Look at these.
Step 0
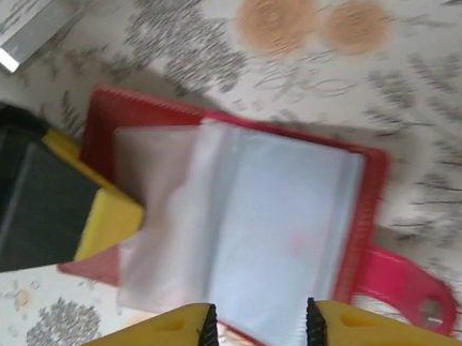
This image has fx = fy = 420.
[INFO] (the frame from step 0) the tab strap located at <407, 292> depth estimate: 18.0 centimetres.
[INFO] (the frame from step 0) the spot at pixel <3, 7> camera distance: 16.4 centimetres.
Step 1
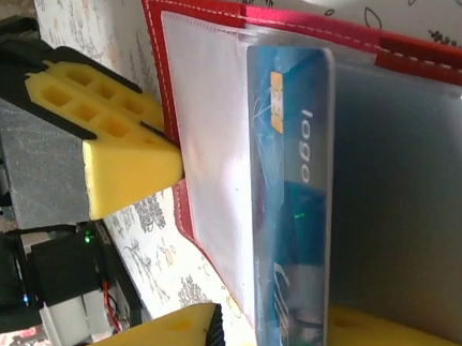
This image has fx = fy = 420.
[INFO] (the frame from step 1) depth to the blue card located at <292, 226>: 6.8 centimetres.
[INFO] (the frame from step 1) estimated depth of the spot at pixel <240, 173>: 11.9 centimetres.
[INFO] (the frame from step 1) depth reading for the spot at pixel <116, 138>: 15.2 centimetres.
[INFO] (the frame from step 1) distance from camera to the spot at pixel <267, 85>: 6.8 centimetres.
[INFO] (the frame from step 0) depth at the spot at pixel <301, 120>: 20.8 centimetres.
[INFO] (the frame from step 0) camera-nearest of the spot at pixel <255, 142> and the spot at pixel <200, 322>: The spot at pixel <200, 322>.
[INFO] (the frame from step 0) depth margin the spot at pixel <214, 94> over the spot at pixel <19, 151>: 5.1 centimetres.
